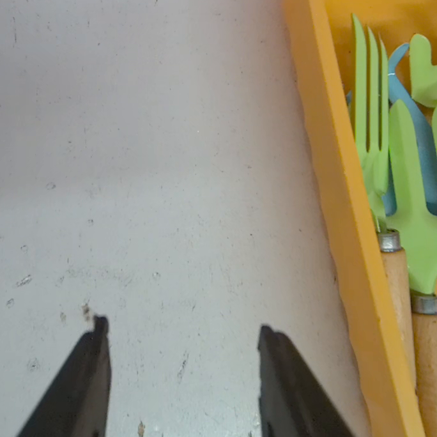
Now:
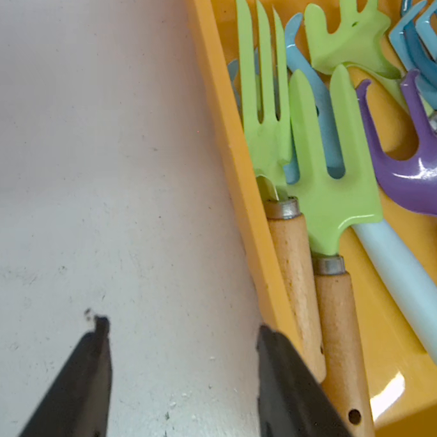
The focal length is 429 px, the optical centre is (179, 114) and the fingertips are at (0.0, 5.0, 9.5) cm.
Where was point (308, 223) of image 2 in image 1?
[408, 258]
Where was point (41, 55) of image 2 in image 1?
[145, 66]
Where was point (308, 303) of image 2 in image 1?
[406, 340]
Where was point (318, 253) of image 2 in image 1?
[415, 291]
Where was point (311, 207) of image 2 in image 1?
[410, 242]
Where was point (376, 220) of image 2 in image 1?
out of view
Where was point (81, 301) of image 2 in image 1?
[172, 308]
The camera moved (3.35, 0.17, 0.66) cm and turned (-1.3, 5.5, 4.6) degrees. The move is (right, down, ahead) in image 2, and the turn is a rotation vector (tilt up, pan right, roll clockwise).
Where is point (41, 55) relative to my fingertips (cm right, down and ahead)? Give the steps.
Match in image 1: (145, 66)
Lens distortion: small
With the camera's turn undone = (145, 66) rotated by (1.3, -5.5, -4.6) degrees = (99, 60)
Disparity in x = 99 - 41 = 58 px
Pixels from centre = 99 - 179 = -80 px
Depth = (focal length * move right - pixels from centre * move ahead) / disparity = (429 * 3.35 - (-80) * 0.66) / 58 = (1437.15 - (-52.8)) / 58 = 1489.95 / 58 = 25.7 cm
Right of the camera ~ -8.3 cm
Down from the camera ~ -3.3 cm
Offset = (right, down, depth) - fingertips = (-8.3, -3.3, 25.7) - (0.0, 5.0, 9.5) = (-8.3, -8.3, 16.2) cm
Would the fingertips close on that exact spot? no
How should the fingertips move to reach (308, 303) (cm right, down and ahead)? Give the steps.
Match in image 1: (406, 340)
Lens distortion: small
With the camera's turn undone = (406, 340) rotated by (1.3, -5.5, -4.6) degrees = (369, 302)
Disparity in x = 369 - 308 = 61 px
Pixels from centre = 369 - 179 = 190 px
Depth = (focal length * move right - pixels from centre * move ahead) / disparity = (429 * 3.35 - 190 * 0.66) / 61 = (1437.15 - 125.4) / 61 = 1311.75 / 61 = 21.5 cm
Right of the camera ~ 6.5 cm
Down from the camera ~ 8.9 cm
Offset = (right, down, depth) - fingertips = (6.5, 8.9, 21.5) - (0.0, 5.0, 9.5) = (6.5, 3.9, 12.0) cm
Would the fingertips close on that exact spot? no
